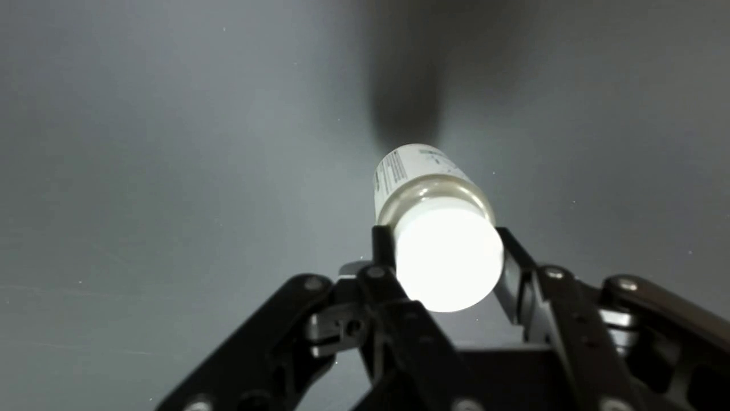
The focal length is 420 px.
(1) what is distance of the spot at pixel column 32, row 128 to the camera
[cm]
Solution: 30.5 centimetres.
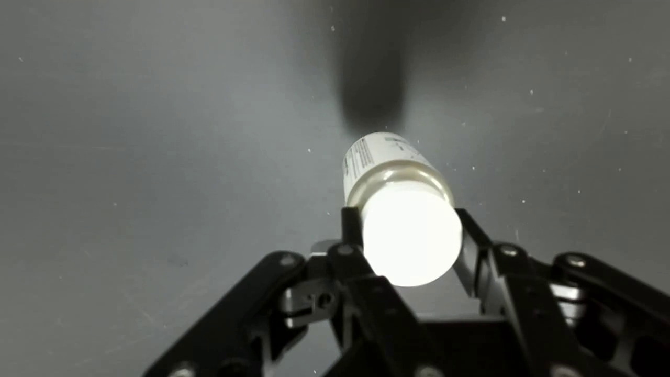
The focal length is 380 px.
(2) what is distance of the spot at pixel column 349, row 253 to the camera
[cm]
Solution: 12.4 centimetres.
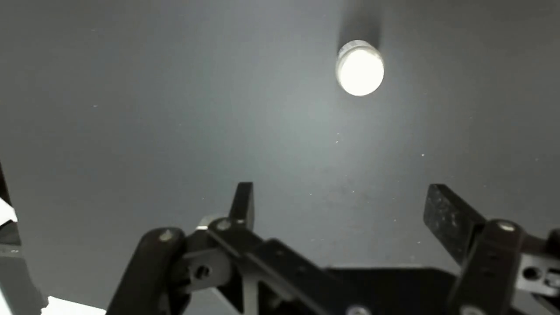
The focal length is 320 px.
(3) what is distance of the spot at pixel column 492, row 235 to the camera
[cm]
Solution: 10.9 centimetres.
